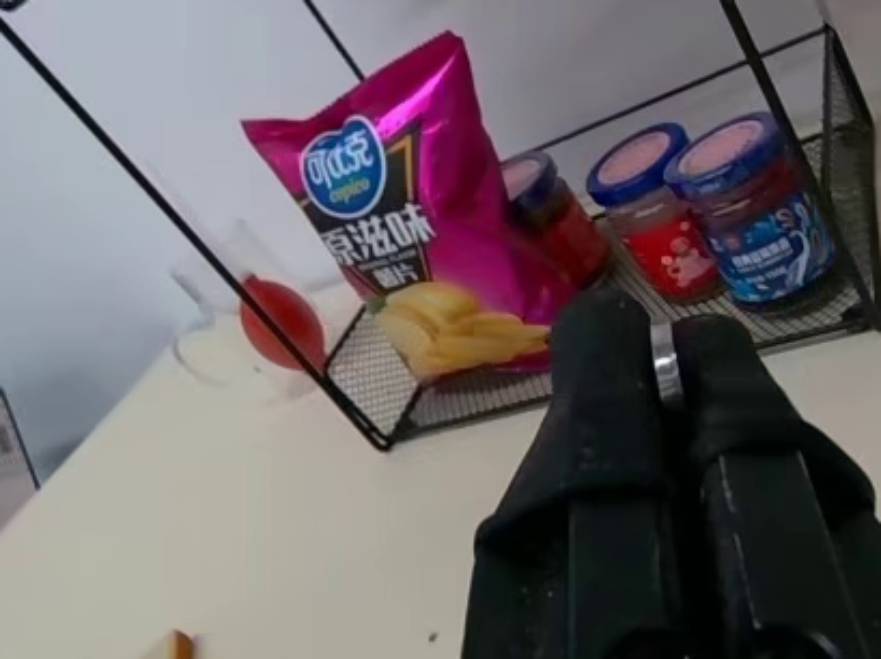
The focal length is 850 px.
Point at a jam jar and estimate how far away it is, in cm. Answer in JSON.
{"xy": [737, 177], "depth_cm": 37.1}
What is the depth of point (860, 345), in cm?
37.0
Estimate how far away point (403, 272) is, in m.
0.43
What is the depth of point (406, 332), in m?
0.46
